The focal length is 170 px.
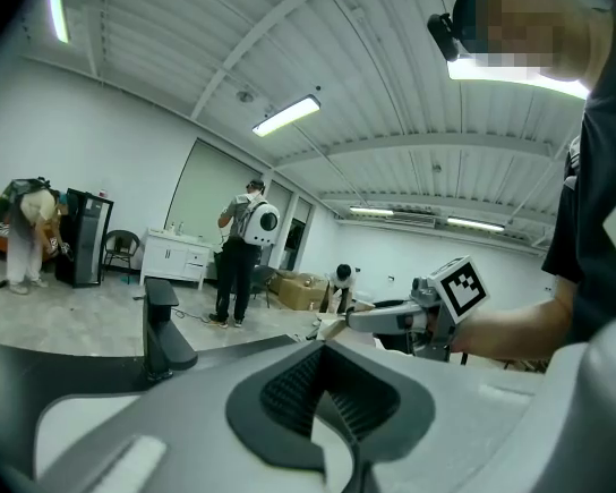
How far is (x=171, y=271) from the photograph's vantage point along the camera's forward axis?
7.204ft

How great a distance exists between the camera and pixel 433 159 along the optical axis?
202.2cm

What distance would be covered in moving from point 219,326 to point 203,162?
2.836 meters

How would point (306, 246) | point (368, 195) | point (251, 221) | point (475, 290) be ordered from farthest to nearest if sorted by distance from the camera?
point (306, 246), point (368, 195), point (251, 221), point (475, 290)

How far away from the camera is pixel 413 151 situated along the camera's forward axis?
6.748 ft

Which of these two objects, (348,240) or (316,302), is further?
(348,240)

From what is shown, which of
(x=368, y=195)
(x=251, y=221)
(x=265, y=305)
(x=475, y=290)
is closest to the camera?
(x=475, y=290)

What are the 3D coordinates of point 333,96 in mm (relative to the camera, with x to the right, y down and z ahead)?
(267, -1764, 1643)

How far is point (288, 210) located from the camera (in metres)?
4.427

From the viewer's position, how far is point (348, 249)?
4.950 meters

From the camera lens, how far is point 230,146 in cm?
305.1

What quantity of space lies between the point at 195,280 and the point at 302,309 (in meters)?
1.960

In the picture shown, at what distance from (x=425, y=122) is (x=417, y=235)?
10.023 feet

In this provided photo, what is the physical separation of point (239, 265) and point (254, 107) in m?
2.237

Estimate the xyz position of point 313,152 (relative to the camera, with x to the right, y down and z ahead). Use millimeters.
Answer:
(74, -1709, 2900)

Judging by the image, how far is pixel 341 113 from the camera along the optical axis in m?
1.887

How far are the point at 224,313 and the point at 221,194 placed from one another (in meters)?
2.391

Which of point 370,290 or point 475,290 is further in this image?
point 370,290

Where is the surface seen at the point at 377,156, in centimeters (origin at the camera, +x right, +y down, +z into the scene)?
(111.9, -148.7, 250.7)

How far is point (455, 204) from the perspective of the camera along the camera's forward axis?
2.575m

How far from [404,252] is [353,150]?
296.7cm

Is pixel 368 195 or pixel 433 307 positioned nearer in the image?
pixel 433 307

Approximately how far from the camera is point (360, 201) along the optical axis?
154.55 inches
